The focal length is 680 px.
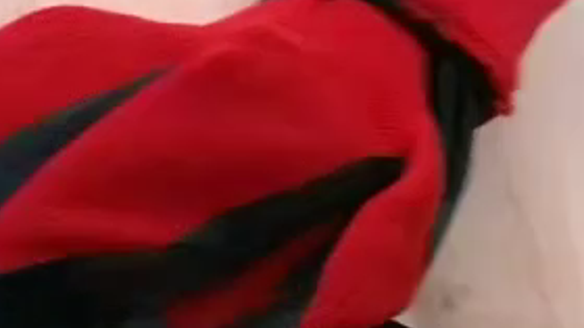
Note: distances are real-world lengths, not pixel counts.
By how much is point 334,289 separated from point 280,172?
1.9 cm

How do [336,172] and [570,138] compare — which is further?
[570,138]

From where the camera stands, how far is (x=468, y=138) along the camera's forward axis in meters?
0.144

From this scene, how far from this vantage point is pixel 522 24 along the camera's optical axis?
0.147 m

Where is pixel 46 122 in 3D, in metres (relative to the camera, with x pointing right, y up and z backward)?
(-0.036, 0.006, -0.097)

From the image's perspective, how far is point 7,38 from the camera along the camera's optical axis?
0.104 metres

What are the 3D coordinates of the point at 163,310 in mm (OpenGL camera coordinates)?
(-19, -21, -97)

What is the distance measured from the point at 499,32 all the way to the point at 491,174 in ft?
0.173

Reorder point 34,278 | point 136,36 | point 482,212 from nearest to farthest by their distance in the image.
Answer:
point 34,278 → point 136,36 → point 482,212

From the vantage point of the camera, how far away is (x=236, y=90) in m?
0.099

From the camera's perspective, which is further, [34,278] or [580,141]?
[580,141]

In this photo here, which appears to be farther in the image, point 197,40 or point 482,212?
point 482,212

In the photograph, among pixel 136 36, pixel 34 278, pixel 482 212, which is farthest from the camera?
pixel 482 212

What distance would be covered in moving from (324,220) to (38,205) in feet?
0.138

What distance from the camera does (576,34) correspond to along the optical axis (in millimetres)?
214

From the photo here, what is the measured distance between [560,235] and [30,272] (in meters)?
0.141

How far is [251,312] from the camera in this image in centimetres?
9.8

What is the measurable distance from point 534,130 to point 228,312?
0.125m

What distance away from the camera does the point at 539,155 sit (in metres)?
0.192

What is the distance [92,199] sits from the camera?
0.289ft

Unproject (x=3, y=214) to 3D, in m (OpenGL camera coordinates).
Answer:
(-0.039, -0.006, -0.086)

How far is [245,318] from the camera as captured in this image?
0.318 ft
